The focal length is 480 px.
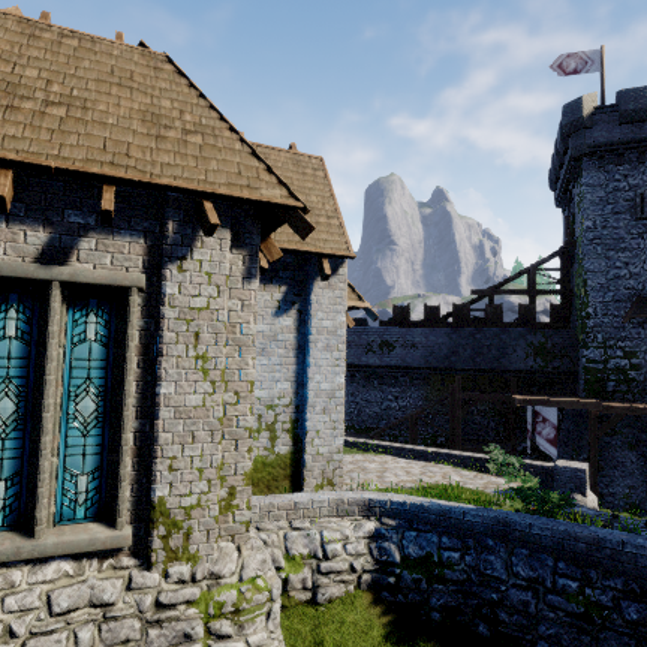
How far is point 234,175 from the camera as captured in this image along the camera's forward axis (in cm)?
767

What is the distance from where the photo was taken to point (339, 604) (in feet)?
28.8

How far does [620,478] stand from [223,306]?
1020 inches

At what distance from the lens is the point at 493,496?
38.2 ft

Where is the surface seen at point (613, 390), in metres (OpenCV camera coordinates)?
(15.90, 3.67, 26.33)

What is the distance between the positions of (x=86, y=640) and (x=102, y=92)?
26.5 feet

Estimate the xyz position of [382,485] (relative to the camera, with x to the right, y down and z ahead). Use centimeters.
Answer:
(161, 445, 1310)

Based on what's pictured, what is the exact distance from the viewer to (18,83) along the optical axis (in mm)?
7141

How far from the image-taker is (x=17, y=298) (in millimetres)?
6685

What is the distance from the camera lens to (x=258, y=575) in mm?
7482

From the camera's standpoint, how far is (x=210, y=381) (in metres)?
7.37

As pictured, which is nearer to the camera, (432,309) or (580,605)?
(580,605)

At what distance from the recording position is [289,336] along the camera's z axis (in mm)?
11350

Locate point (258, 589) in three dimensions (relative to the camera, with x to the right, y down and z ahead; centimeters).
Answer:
(-102, 412, 740)

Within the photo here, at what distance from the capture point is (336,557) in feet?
29.5

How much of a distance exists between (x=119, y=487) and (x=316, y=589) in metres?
4.22

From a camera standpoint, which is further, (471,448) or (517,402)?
(471,448)

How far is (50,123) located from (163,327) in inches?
129

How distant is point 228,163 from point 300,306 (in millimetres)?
4401

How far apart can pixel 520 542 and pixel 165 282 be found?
763 cm

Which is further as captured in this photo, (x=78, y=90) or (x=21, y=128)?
(x=78, y=90)

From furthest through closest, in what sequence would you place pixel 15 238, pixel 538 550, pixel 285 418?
1. pixel 285 418
2. pixel 538 550
3. pixel 15 238

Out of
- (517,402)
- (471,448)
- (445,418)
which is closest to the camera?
(517,402)
